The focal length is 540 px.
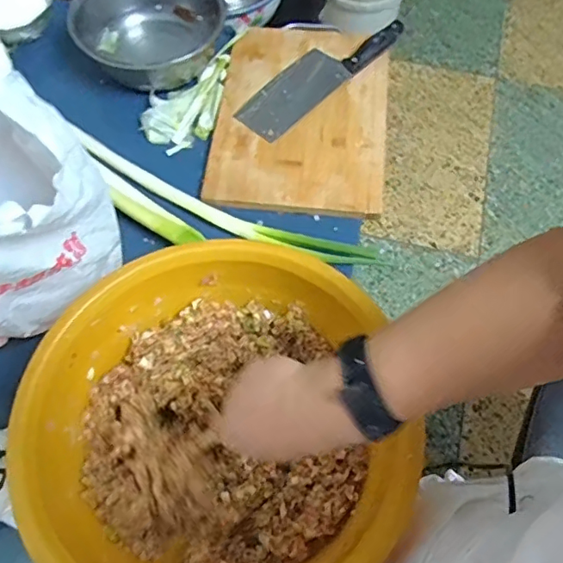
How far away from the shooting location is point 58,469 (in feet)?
1.615

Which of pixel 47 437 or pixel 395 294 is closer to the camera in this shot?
pixel 47 437

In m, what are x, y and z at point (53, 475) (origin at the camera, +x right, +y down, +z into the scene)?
(-0.202, 0.172, 0.481)

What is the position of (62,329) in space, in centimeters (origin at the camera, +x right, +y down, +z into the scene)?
(-20.5, 4.5, 51.2)

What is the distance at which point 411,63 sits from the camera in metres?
1.812

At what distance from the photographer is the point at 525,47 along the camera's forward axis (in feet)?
5.990

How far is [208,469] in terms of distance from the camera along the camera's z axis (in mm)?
524

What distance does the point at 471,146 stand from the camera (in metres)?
1.668

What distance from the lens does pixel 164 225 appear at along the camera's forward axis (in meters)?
0.678

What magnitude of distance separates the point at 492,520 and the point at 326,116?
562 mm

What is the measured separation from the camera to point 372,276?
4.870ft

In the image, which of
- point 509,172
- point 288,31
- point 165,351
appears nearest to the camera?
point 165,351

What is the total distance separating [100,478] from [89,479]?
12 mm

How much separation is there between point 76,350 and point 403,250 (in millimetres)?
1155

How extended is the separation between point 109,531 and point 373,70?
0.678 meters

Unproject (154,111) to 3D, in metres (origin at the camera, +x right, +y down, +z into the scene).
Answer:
(-0.179, -0.240, 0.779)

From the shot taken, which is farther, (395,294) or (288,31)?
(395,294)

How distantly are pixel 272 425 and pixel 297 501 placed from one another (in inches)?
7.07

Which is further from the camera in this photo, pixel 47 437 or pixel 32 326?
pixel 32 326

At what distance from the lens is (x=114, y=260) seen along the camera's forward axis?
645 millimetres

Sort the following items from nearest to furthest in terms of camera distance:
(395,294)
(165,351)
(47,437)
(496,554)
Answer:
(496,554) → (47,437) → (165,351) → (395,294)

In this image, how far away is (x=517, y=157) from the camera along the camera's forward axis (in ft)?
5.439

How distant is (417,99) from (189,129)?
116.9 centimetres
